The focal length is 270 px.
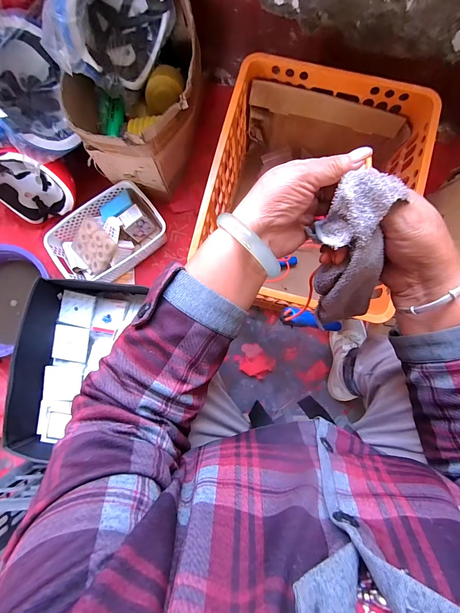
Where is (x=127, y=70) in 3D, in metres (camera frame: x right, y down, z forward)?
(-0.237, -0.545, 0.636)

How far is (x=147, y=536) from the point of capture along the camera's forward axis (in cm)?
16.6

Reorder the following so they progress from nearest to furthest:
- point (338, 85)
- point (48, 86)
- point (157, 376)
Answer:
1. point (157, 376)
2. point (338, 85)
3. point (48, 86)

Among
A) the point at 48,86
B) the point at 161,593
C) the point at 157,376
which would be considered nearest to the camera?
the point at 161,593

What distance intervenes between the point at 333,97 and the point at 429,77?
347 millimetres

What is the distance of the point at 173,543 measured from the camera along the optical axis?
0.597 feet

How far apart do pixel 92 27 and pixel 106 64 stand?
0.223 feet

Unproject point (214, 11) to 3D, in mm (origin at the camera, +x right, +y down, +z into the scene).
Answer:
(-38, -709, 660)

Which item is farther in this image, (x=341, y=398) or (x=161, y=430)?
(x=341, y=398)

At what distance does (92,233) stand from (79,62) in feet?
1.168

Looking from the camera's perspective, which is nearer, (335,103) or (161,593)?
(161,593)

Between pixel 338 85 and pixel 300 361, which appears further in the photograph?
pixel 300 361

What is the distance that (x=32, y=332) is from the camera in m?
0.649

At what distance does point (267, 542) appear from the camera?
18.2 cm

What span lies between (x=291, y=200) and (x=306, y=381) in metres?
0.648

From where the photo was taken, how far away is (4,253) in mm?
781

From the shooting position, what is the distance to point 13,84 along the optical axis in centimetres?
64.0

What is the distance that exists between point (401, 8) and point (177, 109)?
51.8 cm

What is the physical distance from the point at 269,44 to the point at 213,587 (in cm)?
101.2

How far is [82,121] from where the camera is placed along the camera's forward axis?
0.635 metres

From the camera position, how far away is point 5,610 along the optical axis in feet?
0.430

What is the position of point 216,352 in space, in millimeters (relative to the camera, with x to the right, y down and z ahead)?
(-13, 44, 262)

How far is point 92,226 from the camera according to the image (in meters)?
0.745
